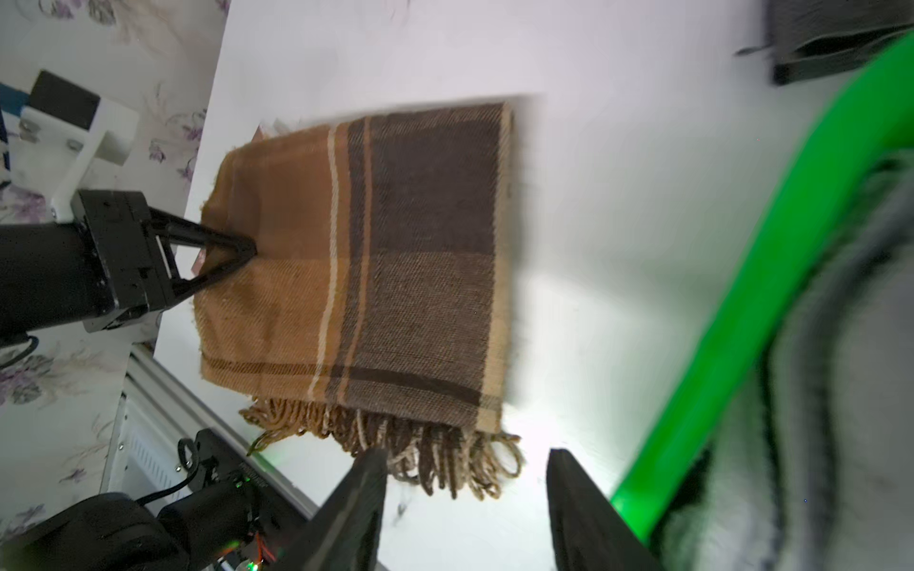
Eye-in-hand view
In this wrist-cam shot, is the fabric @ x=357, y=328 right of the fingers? no
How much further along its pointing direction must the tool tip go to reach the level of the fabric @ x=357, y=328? 15.3 centimetres
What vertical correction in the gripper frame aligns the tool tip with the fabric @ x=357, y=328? down 5.7 centimetres
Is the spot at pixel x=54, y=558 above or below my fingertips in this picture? below
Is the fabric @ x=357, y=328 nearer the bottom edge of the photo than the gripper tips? no
